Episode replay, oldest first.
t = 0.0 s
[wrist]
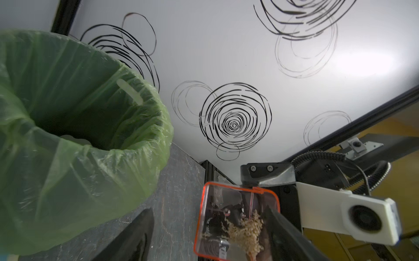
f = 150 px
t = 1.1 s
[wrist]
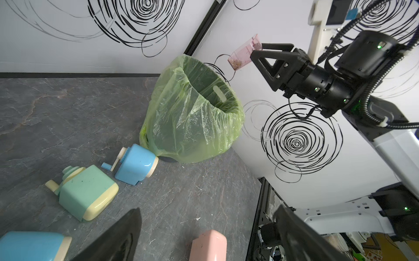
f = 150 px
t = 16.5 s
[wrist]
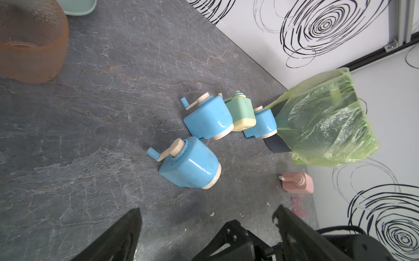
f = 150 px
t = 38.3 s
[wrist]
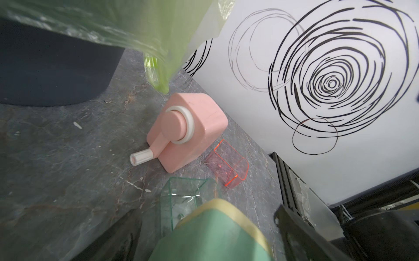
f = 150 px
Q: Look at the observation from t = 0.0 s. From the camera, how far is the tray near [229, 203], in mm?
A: around 113 mm
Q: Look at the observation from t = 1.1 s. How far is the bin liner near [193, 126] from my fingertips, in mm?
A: around 209 mm
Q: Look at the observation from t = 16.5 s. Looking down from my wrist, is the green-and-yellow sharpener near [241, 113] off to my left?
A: nope
